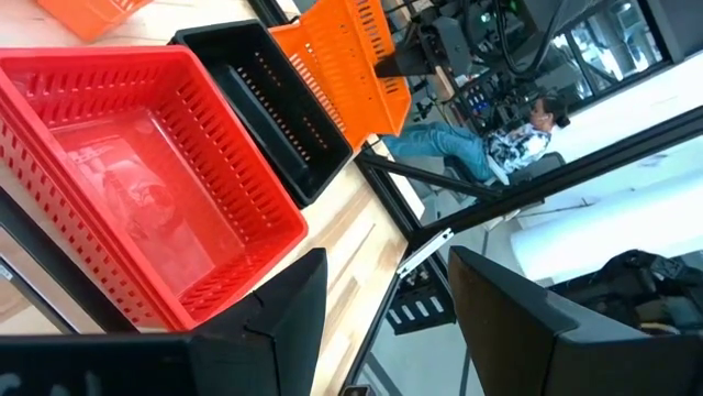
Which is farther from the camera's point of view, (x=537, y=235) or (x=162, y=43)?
(x=537, y=235)

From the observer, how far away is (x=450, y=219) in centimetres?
79.6

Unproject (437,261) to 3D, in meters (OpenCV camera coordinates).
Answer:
(0.200, 0.145, 0.865)

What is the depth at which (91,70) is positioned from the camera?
192 mm

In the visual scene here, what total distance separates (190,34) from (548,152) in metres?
2.82

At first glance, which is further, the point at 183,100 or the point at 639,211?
the point at 639,211

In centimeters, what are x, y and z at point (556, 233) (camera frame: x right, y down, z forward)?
(268.5, 42.8, 472.0)

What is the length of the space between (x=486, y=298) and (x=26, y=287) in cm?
22.8

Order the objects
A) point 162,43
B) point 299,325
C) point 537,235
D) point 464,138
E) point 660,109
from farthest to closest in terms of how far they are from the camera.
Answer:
1. point 537,235
2. point 660,109
3. point 464,138
4. point 162,43
5. point 299,325

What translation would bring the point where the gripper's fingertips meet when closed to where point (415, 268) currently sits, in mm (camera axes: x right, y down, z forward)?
(137, 145, 759)

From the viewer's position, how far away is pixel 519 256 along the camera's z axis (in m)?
4.84

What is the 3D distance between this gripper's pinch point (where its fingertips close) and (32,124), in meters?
0.16

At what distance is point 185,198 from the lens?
254 millimetres

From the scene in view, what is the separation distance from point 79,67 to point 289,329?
0.20m

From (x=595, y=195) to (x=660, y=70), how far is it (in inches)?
63.65

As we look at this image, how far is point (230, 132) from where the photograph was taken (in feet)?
0.82

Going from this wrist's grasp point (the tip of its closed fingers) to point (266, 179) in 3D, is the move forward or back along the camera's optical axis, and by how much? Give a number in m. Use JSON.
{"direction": "forward", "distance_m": 0.146}

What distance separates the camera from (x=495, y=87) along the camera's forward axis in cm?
240.7

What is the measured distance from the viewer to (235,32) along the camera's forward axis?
31.1cm

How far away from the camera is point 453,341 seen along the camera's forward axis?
2.49m

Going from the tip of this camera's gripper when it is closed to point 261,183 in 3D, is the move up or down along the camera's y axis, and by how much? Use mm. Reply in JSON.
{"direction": "up", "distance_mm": 32}

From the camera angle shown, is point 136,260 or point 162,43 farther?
point 162,43

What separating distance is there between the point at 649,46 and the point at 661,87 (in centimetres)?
50.8

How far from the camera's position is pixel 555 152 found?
103.88 inches

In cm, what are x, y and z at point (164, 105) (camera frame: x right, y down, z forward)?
(-13.7, -6.9, 25.3)

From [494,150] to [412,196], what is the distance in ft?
5.98

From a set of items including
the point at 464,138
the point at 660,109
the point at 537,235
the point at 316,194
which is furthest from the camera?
the point at 537,235
